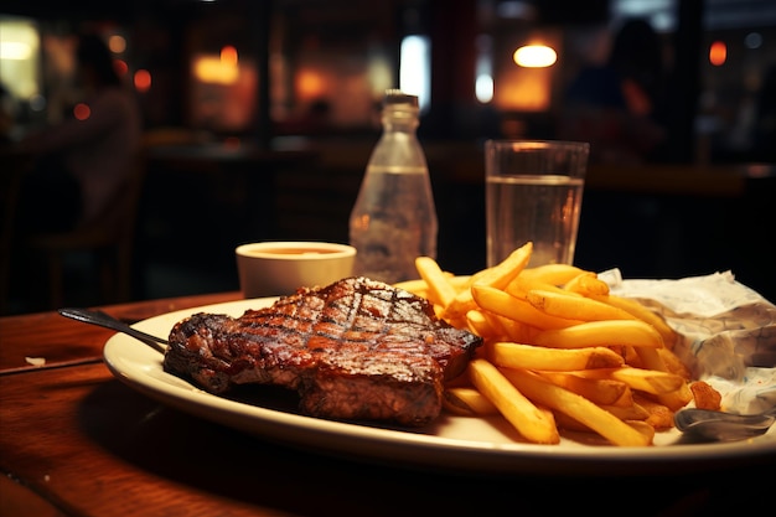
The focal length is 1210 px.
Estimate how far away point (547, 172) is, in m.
0.92
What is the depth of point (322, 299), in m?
0.74
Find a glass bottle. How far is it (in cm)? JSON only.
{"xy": [394, 198], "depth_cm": 96.4}
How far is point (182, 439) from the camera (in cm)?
66.2
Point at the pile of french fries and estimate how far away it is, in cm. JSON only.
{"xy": [560, 352], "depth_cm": 68.6}
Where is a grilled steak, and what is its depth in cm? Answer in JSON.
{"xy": [330, 351], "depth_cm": 67.3}
